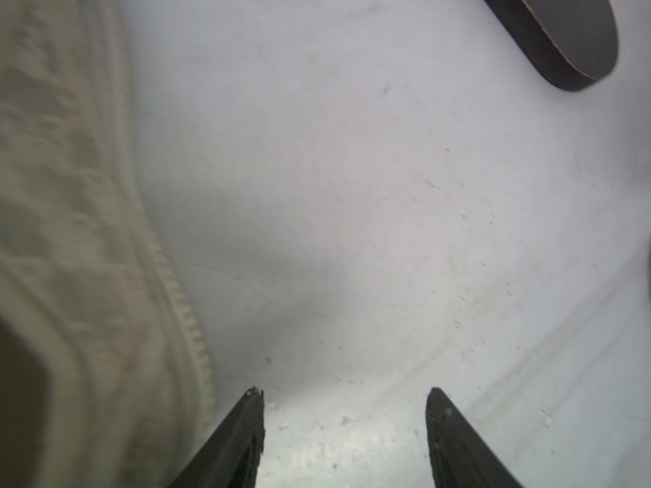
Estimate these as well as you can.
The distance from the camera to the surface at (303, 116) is 0.146 m.
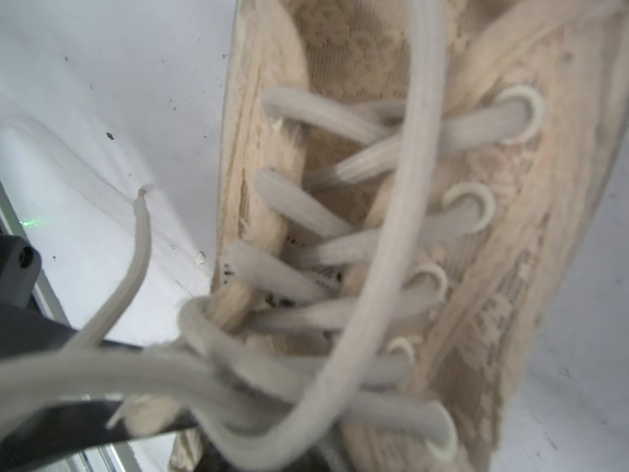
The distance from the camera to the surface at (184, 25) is 0.137 m.
